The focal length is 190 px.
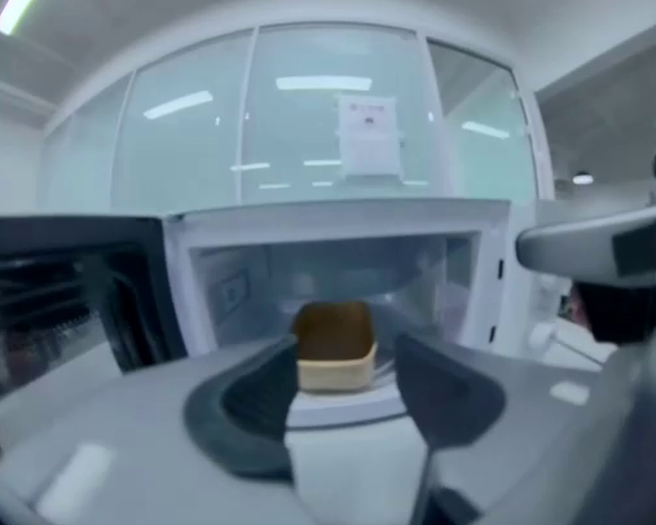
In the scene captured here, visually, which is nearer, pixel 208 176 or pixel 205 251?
pixel 205 251

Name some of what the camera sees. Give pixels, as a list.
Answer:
- tan food container [335, 347]

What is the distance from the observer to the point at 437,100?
779mm

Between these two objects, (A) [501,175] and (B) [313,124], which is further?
(A) [501,175]

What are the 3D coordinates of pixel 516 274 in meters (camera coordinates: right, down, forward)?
(0.194, 0.018, 0.151)

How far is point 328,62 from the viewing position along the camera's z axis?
76.6 centimetres

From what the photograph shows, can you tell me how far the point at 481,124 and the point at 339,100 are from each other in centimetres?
104.5

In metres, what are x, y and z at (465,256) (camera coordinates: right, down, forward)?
(0.146, -0.004, 0.180)

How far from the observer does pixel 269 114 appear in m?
0.825

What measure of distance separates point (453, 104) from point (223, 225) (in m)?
1.557

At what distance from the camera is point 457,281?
0.199 m

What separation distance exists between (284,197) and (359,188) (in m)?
0.367

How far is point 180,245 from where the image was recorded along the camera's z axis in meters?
0.148

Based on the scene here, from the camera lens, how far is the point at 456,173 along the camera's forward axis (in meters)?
0.988

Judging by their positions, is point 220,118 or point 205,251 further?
point 220,118

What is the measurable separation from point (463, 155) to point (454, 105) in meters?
0.371

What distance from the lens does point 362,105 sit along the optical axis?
809mm

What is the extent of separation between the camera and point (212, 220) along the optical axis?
145mm
